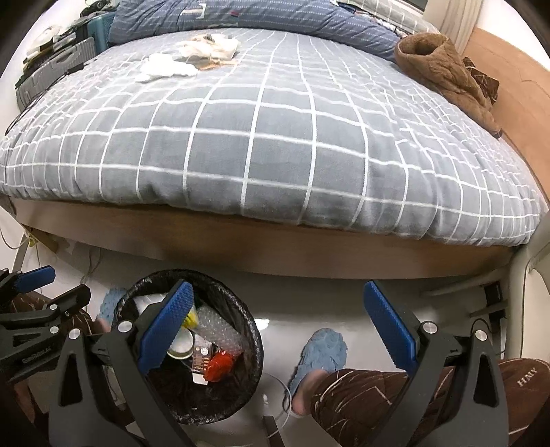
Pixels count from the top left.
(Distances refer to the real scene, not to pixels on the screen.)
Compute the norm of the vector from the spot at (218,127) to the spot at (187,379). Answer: 498 millimeters
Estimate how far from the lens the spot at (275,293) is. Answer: 583 millimeters
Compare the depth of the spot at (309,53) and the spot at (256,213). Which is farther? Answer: the spot at (309,53)
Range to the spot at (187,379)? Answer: 349 millimeters
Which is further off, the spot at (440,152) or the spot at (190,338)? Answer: the spot at (190,338)
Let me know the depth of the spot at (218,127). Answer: 153 millimeters
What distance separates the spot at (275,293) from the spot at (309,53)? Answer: 622 millimeters
